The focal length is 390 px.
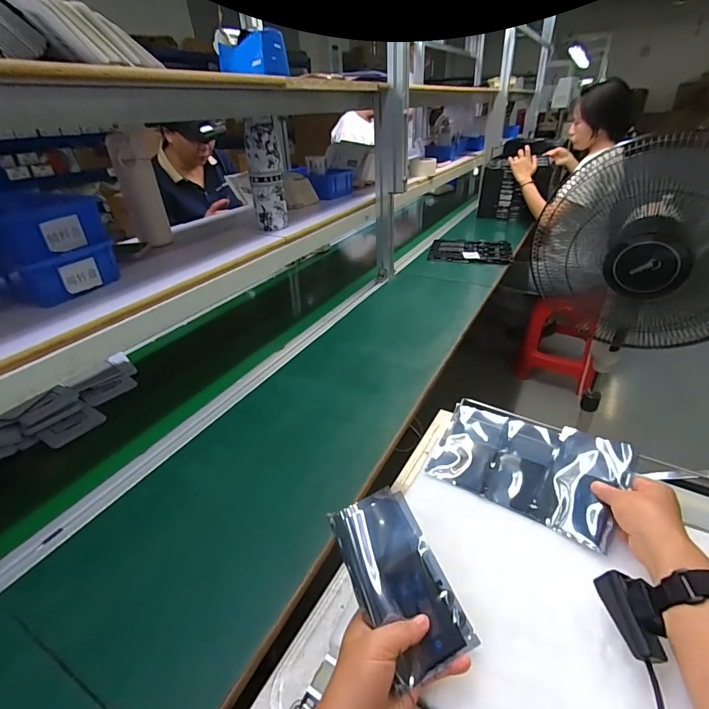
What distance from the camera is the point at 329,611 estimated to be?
0.438 m

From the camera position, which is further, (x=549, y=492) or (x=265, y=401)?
(x=265, y=401)

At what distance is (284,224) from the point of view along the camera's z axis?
84.0 centimetres

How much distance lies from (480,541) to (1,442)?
71.3 cm

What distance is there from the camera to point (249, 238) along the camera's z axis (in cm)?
86.9

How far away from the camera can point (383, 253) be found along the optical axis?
114.3cm

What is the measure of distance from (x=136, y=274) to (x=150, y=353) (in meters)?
0.289

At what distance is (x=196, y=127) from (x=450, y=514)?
1.376 m

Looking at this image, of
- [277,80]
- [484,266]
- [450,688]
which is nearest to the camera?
[450,688]

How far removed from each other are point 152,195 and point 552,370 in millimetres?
1722

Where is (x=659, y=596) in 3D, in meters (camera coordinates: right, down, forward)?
(0.272, 0.216, 0.352)

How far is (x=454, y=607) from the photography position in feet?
1.196

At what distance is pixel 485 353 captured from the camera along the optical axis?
1.898 meters

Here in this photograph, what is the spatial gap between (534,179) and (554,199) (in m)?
0.109

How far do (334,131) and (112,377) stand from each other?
1.832m

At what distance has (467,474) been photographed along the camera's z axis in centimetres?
55.2

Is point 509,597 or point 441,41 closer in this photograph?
point 509,597

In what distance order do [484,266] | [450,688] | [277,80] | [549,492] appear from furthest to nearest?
1. [484,266]
2. [277,80]
3. [549,492]
4. [450,688]

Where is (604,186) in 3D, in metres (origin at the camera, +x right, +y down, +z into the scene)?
(0.859, -0.578, 1.355)

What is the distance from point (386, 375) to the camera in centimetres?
77.5

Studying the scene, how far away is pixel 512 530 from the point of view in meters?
0.485

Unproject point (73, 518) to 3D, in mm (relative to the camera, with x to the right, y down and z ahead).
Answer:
(-368, 215, 516)

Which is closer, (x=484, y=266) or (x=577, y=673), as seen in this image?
(x=577, y=673)
